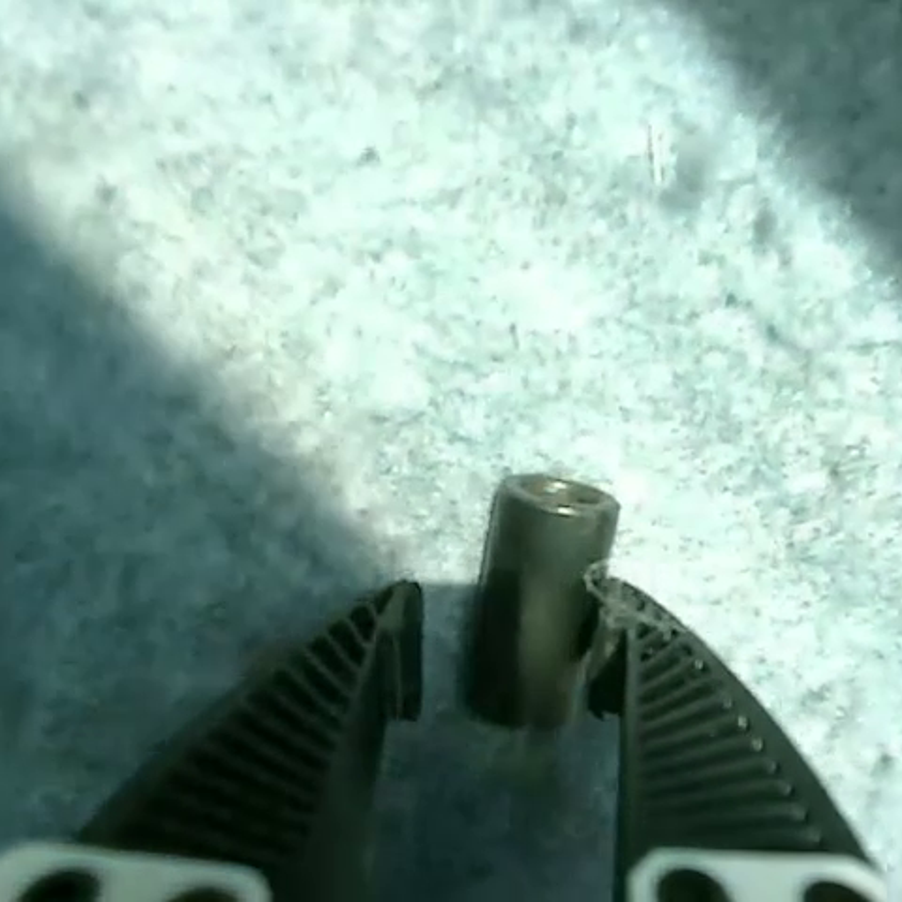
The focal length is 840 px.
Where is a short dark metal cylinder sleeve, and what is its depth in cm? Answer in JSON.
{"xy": [551, 530], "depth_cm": 10.9}
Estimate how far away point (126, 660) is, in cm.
13.4
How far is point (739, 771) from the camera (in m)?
0.088
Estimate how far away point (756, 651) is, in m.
0.138
